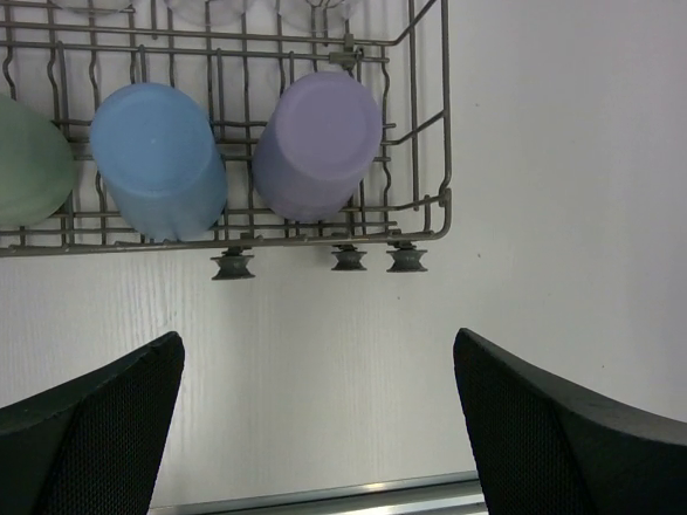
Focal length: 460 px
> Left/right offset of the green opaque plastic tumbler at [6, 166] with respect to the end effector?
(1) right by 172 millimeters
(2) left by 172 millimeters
(2) left by 172 millimeters
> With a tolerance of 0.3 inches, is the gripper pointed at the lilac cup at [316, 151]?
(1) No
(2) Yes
(1) No
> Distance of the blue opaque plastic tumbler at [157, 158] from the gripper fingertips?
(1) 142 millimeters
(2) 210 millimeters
(1) 142 millimeters
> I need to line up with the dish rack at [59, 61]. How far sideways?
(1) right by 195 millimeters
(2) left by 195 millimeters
(2) left by 195 millimeters
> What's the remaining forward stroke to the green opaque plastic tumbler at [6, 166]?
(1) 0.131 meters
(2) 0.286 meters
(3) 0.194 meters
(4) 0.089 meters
(1) 0.131 meters
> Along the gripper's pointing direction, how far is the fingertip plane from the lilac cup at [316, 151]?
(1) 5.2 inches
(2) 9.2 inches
(1) 5.2 inches
